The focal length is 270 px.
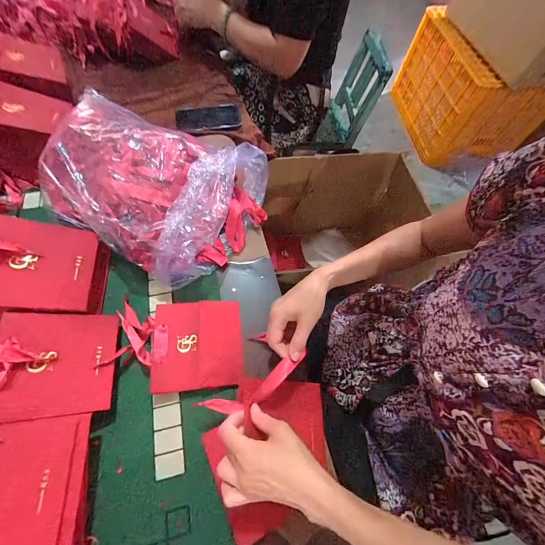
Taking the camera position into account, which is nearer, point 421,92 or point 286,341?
point 286,341

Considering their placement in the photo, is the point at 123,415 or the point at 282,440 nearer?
the point at 282,440

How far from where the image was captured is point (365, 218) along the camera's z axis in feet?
3.466

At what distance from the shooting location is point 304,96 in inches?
31.94

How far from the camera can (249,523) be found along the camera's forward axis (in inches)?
13.88

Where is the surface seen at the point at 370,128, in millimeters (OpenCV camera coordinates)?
(487, -716, 1328)

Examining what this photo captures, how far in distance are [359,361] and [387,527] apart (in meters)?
0.253

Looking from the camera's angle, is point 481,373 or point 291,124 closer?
point 481,373

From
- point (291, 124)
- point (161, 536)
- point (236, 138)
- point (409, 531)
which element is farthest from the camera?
point (291, 124)

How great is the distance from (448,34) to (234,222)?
1.347 m

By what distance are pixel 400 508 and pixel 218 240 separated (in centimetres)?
52.5

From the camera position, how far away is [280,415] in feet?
1.331

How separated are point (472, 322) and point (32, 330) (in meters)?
0.544

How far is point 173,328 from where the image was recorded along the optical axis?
441 mm

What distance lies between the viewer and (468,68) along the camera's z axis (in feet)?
3.461

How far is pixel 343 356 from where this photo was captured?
20.79 inches

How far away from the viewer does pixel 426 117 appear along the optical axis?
127.7 cm

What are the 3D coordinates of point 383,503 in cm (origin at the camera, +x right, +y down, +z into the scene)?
(16.9, 35.2, 40.8)

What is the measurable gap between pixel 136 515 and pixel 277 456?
0.232 metres

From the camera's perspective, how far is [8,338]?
357 mm

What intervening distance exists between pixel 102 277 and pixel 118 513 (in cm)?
33.7

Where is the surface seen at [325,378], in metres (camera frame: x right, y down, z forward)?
(0.106, 0.212, 0.535)

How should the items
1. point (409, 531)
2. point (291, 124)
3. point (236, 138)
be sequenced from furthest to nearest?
point (291, 124) → point (236, 138) → point (409, 531)
